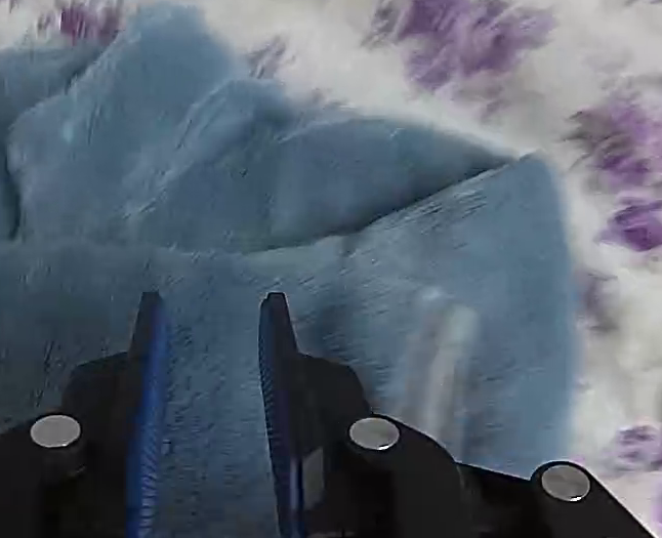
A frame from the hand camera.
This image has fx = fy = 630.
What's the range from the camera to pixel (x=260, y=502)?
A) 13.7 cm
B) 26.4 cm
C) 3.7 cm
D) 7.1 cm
A)
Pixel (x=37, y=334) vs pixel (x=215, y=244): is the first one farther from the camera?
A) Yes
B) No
B)
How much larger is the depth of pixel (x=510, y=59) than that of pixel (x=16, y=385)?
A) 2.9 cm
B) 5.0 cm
B)
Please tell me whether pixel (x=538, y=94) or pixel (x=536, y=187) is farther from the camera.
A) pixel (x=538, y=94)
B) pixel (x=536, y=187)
A)
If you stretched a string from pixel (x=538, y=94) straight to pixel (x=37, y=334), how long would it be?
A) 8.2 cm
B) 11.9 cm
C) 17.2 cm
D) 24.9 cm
C)
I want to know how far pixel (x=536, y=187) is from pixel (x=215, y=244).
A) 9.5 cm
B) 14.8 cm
A)
